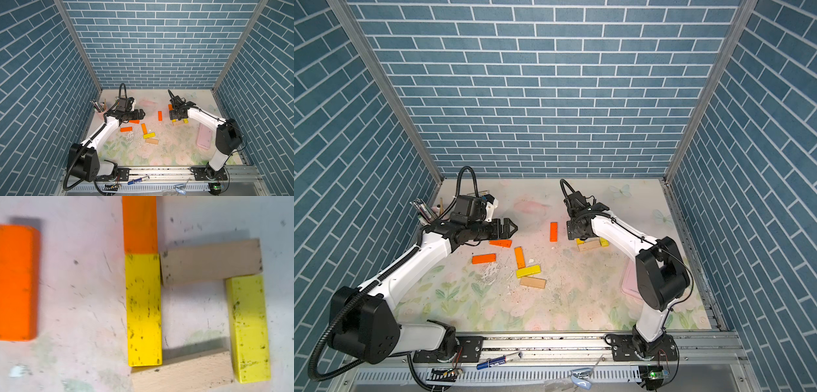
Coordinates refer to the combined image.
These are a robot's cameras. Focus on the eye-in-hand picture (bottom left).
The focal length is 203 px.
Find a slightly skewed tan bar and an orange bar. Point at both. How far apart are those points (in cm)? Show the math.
Slightly skewed tan bar: pixel (180, 377), depth ≈ 17.6 cm
Orange bar: pixel (138, 197), depth ≈ 17.0 cm
Gap across the image ≈ 14.7 cm
Depth gap = 17.6 − 17.0 = 0.6 cm
Straight-line distance = √(gap across the image² + depth gap²) = √(14.7² + 0.6²) = 14.7 cm
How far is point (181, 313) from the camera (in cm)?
18.9
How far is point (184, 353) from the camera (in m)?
0.191
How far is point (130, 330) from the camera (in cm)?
17.2
